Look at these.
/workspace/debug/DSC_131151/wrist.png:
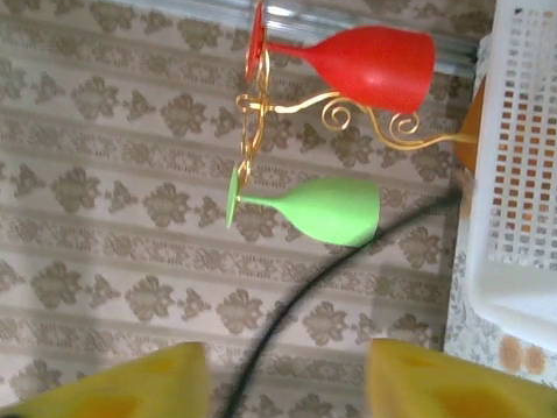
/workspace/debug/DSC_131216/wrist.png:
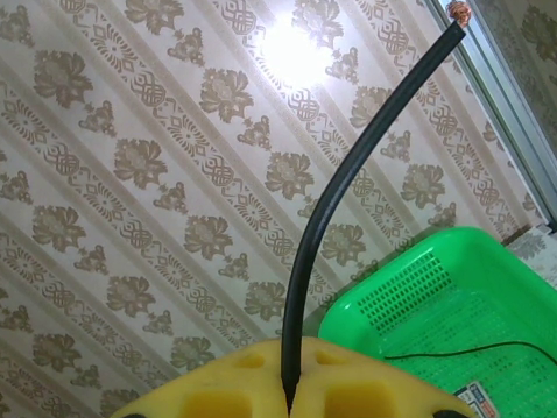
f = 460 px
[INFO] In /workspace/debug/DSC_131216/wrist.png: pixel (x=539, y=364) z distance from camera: 20.0 inches
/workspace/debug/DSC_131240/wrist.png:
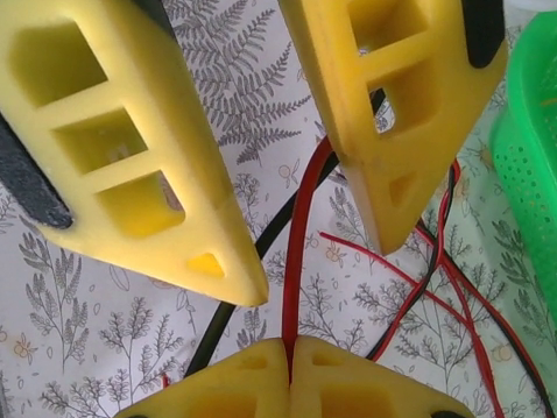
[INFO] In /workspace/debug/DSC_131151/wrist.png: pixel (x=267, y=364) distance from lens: 27.6 inches
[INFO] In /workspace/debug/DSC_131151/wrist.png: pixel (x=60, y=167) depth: 26.4 inches
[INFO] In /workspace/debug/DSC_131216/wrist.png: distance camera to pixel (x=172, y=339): 26.8 inches
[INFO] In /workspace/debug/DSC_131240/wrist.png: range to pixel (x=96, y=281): 11.4 inches
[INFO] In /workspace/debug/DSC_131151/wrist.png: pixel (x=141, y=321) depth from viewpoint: 26.8 inches
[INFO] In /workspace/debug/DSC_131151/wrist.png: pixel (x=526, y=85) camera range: 16.7 inches
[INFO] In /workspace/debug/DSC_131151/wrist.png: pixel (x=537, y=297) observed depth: 15.3 inches
